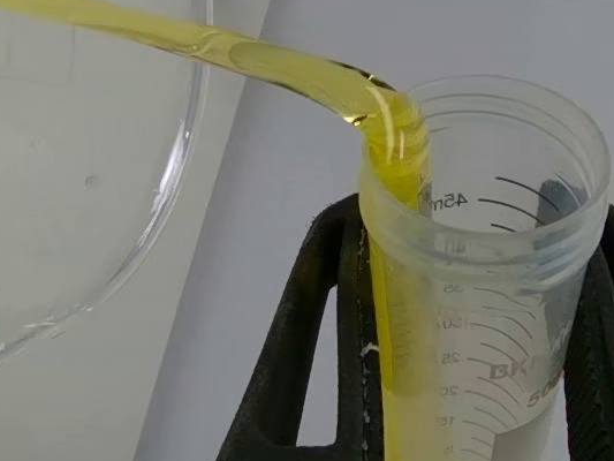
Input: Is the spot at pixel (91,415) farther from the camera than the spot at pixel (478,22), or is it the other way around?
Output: The spot at pixel (478,22)
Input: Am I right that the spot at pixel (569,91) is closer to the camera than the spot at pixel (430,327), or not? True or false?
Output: False
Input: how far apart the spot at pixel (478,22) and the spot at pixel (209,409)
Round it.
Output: 24 centimetres
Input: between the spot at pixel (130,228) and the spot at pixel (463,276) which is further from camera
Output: The spot at pixel (130,228)
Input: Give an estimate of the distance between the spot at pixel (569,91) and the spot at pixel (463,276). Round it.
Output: 28 centimetres
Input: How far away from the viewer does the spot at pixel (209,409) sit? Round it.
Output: 37 centimetres
